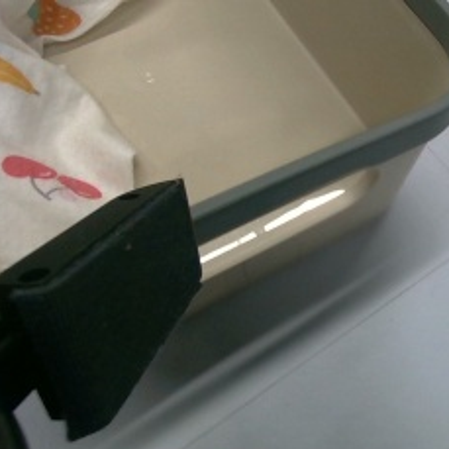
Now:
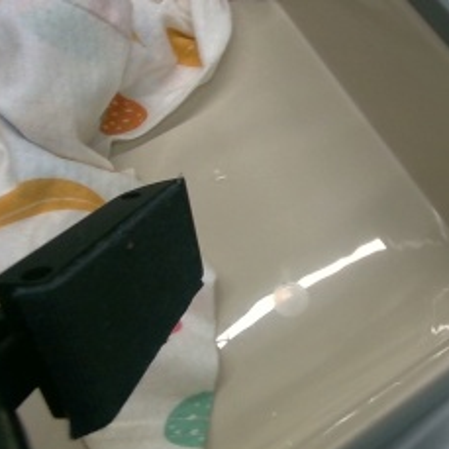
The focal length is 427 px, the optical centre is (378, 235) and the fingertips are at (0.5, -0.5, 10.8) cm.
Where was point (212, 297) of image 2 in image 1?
[131, 170]
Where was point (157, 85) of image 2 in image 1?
out of view
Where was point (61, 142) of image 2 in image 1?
out of view
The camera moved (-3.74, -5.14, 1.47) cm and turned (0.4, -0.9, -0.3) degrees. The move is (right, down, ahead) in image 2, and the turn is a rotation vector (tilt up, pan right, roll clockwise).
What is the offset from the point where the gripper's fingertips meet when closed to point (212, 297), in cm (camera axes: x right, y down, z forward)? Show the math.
In image 1: (131, 170)
Lens distortion: small
With the camera's turn undone = (131, 170) rotated by (-0.4, 0.9, 0.3) degrees = (140, 172)
Disparity in y = 172 − 297 = -125 px
Pixels from centre = 172 − 235 = -63 px
Depth = (focal length × move down − pixels from centre × move ahead) / disparity = (427 × (-5.14) − (-63) × 1.47) / (-125) = (-2194.78 − (-92.61)) / (-125) = -2102.17 / (-125) = 16.8 cm
Right of the camera = (x − centre x) × depth / focal length = (212 − 378) × 16.8 / 427 = -6.5 cm
Down from the camera = (y − centre y) × depth / focal length = (297 − 235) × 16.8 / 427 = 2.4 cm
From the fingertips = (right, down, depth) − fingertips = (-6.5, 2.4, 16.8) − (0.5, -0.5, 10.8) = (-7.0, 2.9, 6.0) cm
Would closing now pinch that exact spot? no
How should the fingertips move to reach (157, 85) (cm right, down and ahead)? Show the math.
In image 1: out of view, so can't triangulate
Estimated depth ≈ 21.3 cm
Right of the camera = (x − centre x) × depth / focal length = (157 − 378) × 21.3 / 427 = -11.0 cm
Down from the camera = (y − centre y) × depth / focal length = (85 − 235) × 21.3 / 427 = -7.5 cm
From the fingertips = (right, down, depth) − fingertips = (-11.0, -7.5, 21.3) − (0.5, -0.5, 10.8) = (-11.5, -7.0, 10.5) cm
Would closing now pinch that exact spot? no
